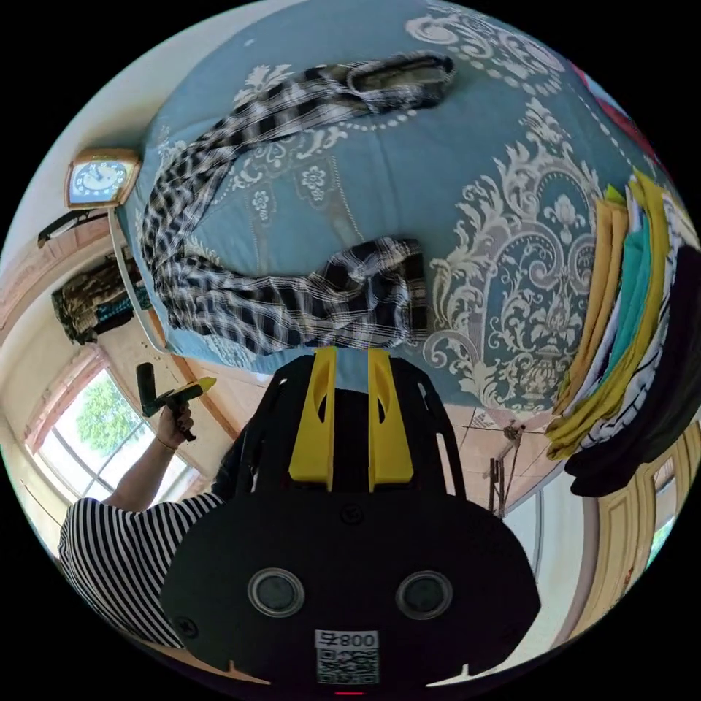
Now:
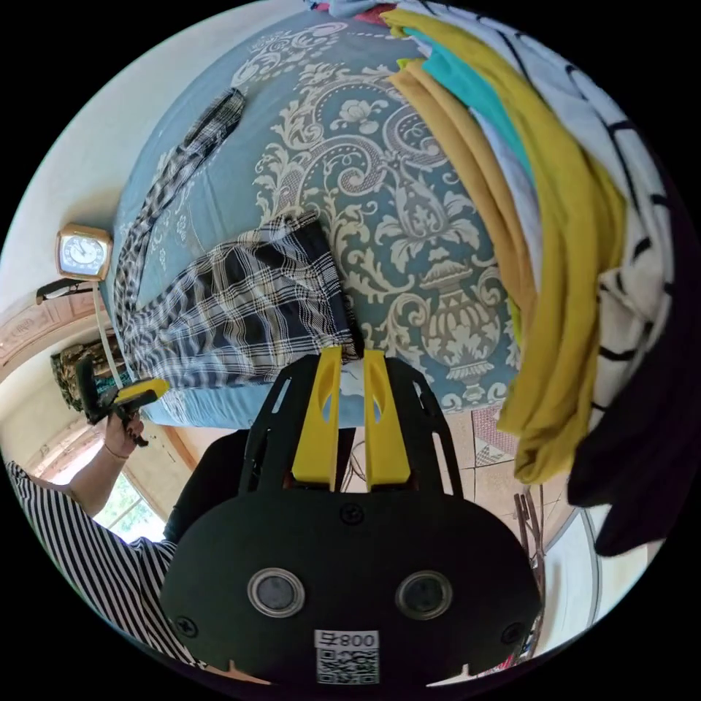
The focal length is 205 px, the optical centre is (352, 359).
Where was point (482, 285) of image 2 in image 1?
[560, 362]
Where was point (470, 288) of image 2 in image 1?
[555, 361]
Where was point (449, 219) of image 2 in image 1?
[567, 326]
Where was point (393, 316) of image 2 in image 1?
[514, 361]
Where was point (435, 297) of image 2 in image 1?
[538, 359]
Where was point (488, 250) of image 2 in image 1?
[573, 349]
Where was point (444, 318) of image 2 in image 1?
[537, 370]
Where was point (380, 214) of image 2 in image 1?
[540, 305]
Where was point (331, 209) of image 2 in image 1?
[516, 284]
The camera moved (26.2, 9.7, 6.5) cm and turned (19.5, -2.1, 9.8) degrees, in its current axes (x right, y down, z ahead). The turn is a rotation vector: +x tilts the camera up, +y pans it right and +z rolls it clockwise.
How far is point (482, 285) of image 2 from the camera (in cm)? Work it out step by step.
Same point in image 1: (560, 362)
Lens distortion: too large to triangulate
Estimated depth ≈ 17.1 cm
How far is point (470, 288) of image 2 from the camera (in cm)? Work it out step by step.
Same point in image 1: (555, 361)
Lens distortion: too large to triangulate
Estimated depth ≈ 17.6 cm
